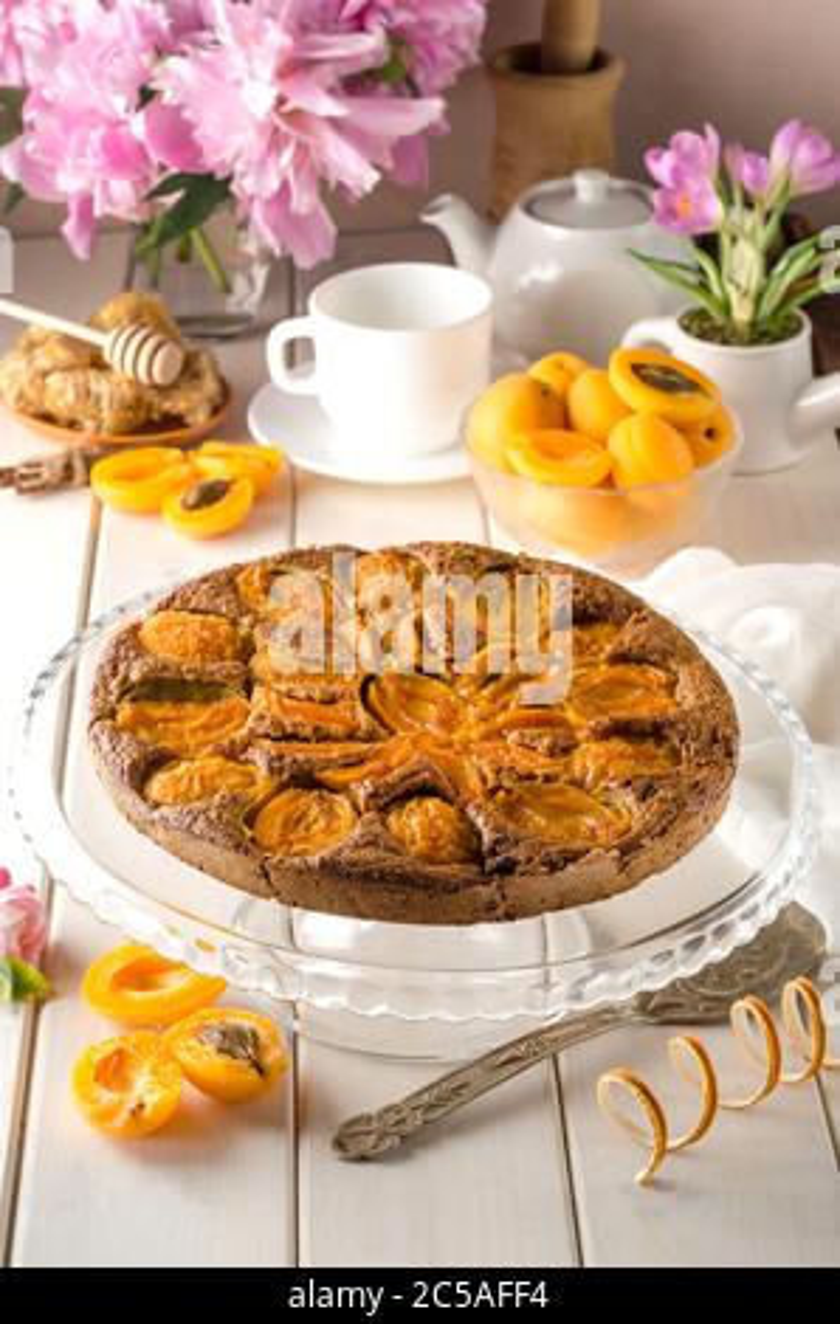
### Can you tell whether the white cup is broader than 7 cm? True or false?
true

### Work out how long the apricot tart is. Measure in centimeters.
Around 26 cm long.

